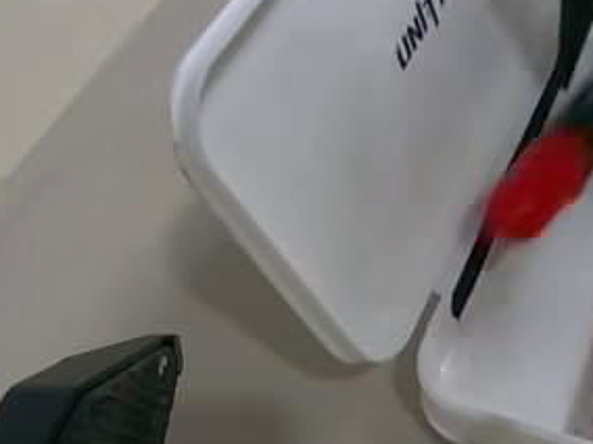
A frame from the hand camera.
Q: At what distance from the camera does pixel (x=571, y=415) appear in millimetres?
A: 199
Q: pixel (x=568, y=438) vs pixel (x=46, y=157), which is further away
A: pixel (x=46, y=157)
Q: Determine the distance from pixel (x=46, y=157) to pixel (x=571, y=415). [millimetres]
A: 237
